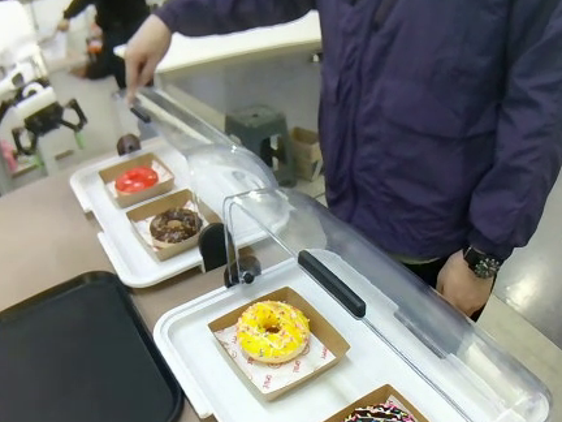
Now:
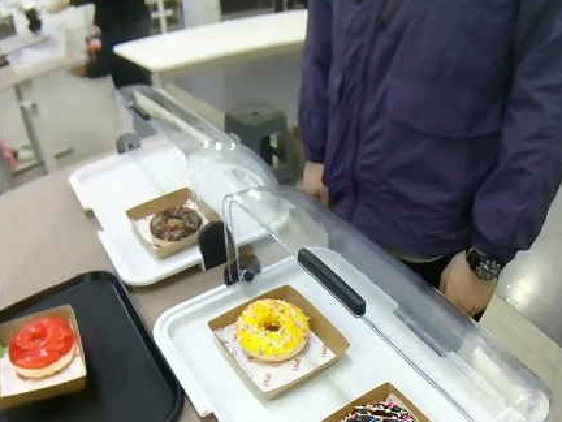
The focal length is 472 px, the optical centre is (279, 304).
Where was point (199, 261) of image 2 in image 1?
[199, 262]
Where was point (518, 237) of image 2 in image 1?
[517, 235]
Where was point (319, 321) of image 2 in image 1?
[319, 322]
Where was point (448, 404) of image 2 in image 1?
[447, 406]
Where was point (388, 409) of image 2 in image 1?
[388, 411]
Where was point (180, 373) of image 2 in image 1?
[180, 374]
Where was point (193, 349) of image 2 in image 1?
[193, 351]
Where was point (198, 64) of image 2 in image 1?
[198, 66]
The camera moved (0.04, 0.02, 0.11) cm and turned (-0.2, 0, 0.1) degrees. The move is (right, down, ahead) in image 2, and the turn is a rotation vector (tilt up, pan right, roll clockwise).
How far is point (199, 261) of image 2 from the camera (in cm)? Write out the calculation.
Same point in image 1: (199, 262)
Lens distortion: small
Corrected for the turn = (199, 262) rotated by (0.2, 0, -0.1) degrees = (199, 260)
Parallax in y = 260 - 261 = -1 px, too small to triangulate
Depth: about 72.2 cm
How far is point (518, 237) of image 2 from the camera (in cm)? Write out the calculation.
Same point in image 1: (517, 235)
Lens distortion: too large to triangulate
Depth: about 57.1 cm
